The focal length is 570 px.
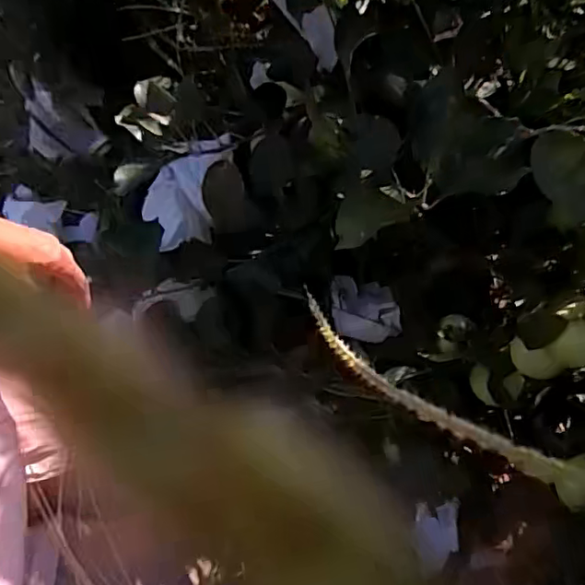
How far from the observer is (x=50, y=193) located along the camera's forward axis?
1128 millimetres

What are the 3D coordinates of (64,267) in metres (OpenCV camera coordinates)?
(-0.203, -0.021, 0.542)

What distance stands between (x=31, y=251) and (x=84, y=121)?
0.569 m

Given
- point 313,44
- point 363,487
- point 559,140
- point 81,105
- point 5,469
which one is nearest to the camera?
point 5,469

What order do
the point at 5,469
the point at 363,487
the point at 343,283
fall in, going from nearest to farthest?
the point at 5,469 < the point at 343,283 < the point at 363,487

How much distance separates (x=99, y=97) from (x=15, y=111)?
144mm

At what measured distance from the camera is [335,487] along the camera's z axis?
0.931 meters

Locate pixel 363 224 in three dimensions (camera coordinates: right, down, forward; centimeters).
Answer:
(6.2, -5.7, 48.2)

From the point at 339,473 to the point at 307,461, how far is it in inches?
2.29

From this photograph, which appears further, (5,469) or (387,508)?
(387,508)

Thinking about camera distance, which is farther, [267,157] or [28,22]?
[28,22]

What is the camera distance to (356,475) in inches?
36.34

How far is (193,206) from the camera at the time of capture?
0.969 m

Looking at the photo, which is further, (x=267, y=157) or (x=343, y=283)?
(x=343, y=283)

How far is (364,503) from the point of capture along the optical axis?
35.88 inches

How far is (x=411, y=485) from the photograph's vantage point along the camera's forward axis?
883 mm

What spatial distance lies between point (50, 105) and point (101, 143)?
0.091 metres

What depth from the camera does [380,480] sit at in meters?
0.905

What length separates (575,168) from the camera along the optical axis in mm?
367

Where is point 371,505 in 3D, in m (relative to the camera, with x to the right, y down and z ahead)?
(0.133, 0.351, 0.908)

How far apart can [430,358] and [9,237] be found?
19.64 inches

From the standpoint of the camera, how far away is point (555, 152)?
0.374m

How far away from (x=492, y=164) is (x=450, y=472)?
0.553 metres
